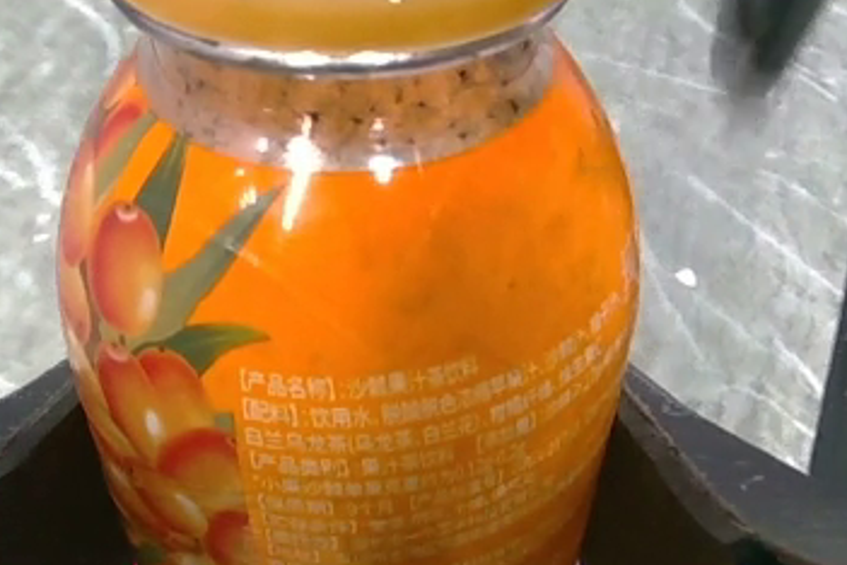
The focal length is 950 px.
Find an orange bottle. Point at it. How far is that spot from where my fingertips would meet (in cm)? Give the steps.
Where the fingertips would meet: pixel (367, 352), depth ≈ 14.9 cm
Orange bottle: pixel (351, 247), depth ≈ 8.1 cm
Forward = object depth - fingertip depth = 8.1 - 14.9 = -6.8 cm
Right of the fingertips ≈ 0.1 cm
Down from the fingertips ≈ -1.7 cm
Distance = sqrt(forward^2 + right^2 + down^2) = sqrt((-6.8)^2 + 0.1^2 + (-1.7)^2) = 7.0 cm
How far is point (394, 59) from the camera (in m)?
0.08
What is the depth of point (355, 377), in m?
0.08
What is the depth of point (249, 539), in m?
0.09
